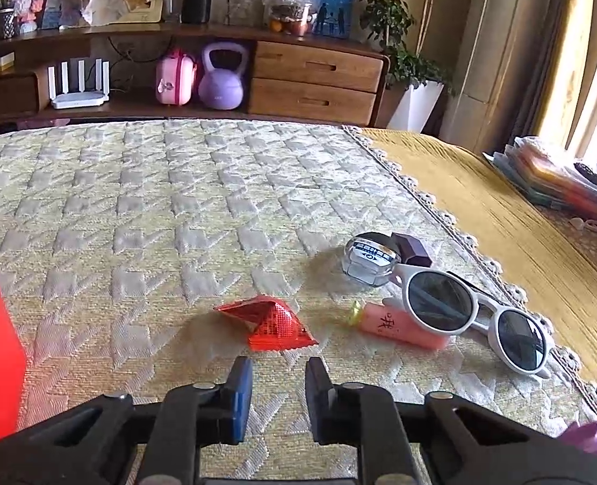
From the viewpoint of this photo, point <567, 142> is 1.42 m away.
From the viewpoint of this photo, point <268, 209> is 0.32 m away.
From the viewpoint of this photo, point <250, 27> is 1.49 m away.
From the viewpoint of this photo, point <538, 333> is 0.22 m away.
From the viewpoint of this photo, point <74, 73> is 1.38 m away.
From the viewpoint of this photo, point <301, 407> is 0.18 m away.
